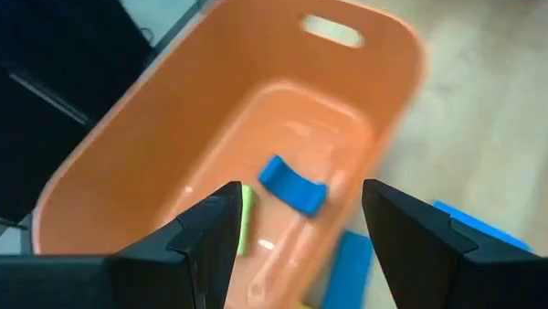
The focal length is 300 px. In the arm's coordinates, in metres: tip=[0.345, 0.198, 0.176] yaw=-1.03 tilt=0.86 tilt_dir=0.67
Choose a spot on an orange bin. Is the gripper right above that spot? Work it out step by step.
Orange bin: at (254, 108)
Spot straight below the gripper: (316, 265)
Gap right in the picture ≈ -0.061 m
Gap up in the picture ≈ 0.172 m
Picture right, in the arm's axes = (cos(yaw), sin(yaw)) = (cos(-1.03), sin(-1.03)) = (0.515, -0.857)
Picture up, in the arm's axes = (-sin(yaw), cos(yaw)) = (0.857, 0.515)
Move = gap right · picture right + gap up · picture up = -0.061 · (0.515, -0.857) + 0.172 · (0.857, 0.515) = (0.116, 0.141) m
New position = tip + move = (0.345, 0.198) + (0.116, 0.141) = (0.461, 0.339) m
Distance to move = √(0.116² + 0.141²) = 0.183 m
Lined up (within 0.02 m)? 0.183 ≥ 0.02, so no
